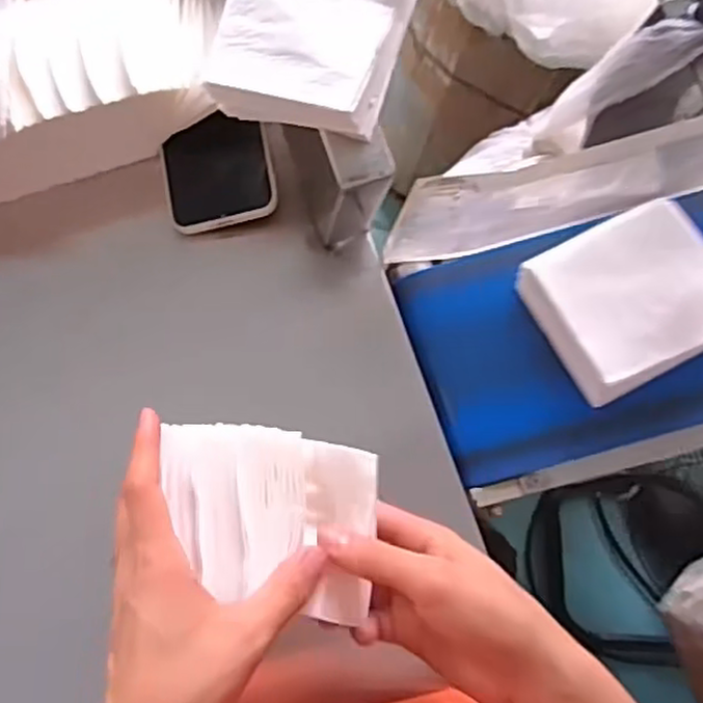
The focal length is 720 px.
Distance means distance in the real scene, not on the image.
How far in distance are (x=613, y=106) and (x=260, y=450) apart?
0.352m

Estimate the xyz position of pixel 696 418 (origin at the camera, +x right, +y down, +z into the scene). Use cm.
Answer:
(20.2, 4.4, 51.9)

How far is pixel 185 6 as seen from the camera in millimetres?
439

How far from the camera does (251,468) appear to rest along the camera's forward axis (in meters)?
0.385

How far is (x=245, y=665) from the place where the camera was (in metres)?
0.339

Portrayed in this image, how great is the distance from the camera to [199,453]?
38.1cm

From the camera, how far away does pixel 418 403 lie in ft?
1.639

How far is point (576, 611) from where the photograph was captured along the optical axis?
4.488ft

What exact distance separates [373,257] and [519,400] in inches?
5.28

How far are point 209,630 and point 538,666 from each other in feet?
0.518

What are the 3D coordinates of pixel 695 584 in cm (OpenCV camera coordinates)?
(18.2, 13.2, 46.4)

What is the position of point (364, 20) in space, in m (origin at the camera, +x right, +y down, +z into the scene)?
(0.000, -0.171, 0.393)

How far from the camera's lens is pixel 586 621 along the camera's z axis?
1.345 m

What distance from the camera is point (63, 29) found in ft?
1.345

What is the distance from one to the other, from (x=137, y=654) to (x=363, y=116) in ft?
0.978

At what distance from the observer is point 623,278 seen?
485 millimetres
